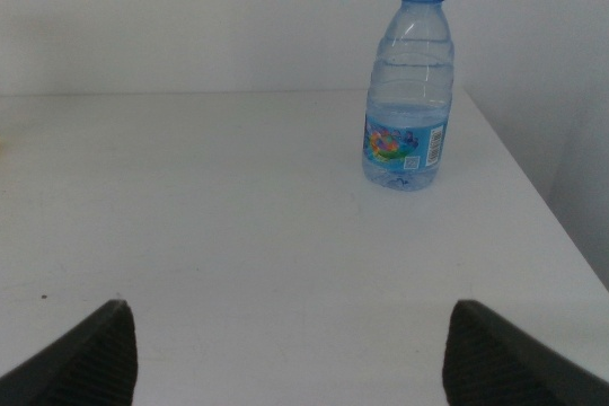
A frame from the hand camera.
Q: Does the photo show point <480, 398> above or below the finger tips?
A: Below.
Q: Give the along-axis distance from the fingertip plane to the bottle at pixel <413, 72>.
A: 29.3 centimetres.
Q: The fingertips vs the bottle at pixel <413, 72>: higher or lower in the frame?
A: Lower.
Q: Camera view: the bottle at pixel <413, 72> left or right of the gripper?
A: Right.
